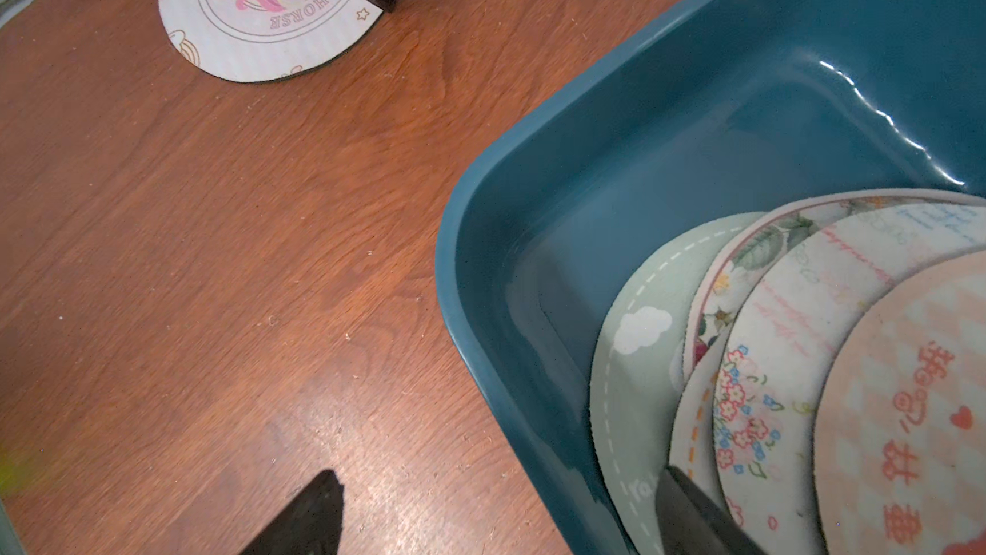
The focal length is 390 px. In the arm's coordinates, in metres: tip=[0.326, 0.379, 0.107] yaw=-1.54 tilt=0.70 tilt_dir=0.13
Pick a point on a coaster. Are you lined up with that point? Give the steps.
Coaster: at (940, 444)
Going straight down, the gripper lands at: (511, 469)
Offset right in the image ~ 0.149 m
Offset up in the image ~ 0.005 m
Image right, in the arm's axes = (cos(yaw), sin(yaw)) = (cos(-1.54), sin(-1.54)) = (0.031, -1.000)
Image up, in the arm's axes = (-sin(yaw), cos(yaw)) = (1.000, 0.031)
Move = offset right * image right + offset up * image up = 0.149 * (0.031, -1.000) + 0.005 * (1.000, 0.031) = (0.010, -0.149) m
Goal = tip + move = (0.326, 0.379) + (0.010, -0.149) = (0.336, 0.230) m
Length of the move = sqrt(0.010**2 + (-0.149)**2) = 0.149 m
Lined up (within 0.02 m)? 0.149 >= 0.02, so no
